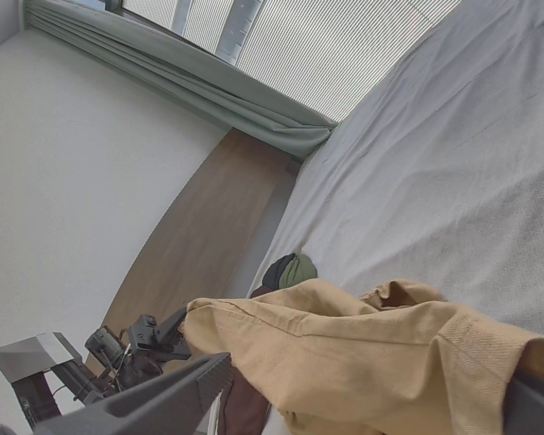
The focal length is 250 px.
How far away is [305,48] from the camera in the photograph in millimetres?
1085

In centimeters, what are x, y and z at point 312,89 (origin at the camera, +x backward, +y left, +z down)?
(-121.9, -17.9, -66.3)

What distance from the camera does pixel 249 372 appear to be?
208mm

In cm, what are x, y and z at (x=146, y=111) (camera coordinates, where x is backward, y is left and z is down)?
(-140.2, 75.2, -60.0)

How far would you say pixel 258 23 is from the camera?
1.076 metres

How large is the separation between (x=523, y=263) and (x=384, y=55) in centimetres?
118.1

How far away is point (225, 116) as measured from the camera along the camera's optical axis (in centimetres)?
135.2

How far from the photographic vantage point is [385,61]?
976 millimetres

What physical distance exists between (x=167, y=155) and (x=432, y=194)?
1.313 metres

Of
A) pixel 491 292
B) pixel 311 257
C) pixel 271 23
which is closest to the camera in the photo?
pixel 491 292

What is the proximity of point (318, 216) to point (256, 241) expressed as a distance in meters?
0.580

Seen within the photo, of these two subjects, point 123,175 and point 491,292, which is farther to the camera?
point 123,175

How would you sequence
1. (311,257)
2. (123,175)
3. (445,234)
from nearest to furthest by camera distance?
(445,234)
(311,257)
(123,175)

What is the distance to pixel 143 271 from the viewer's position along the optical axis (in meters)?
1.005

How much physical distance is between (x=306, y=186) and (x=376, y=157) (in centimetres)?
53.7

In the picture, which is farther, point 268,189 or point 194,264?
point 268,189

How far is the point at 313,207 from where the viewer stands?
0.783 metres

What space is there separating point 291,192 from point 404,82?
34.46 inches

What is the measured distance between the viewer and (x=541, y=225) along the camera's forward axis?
12.2 cm

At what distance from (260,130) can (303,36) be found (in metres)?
0.516

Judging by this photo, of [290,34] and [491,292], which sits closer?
[491,292]

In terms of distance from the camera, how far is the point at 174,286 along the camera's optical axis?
3.311 feet

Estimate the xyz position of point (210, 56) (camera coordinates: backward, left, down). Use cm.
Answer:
(-118.3, 34.6, -79.7)
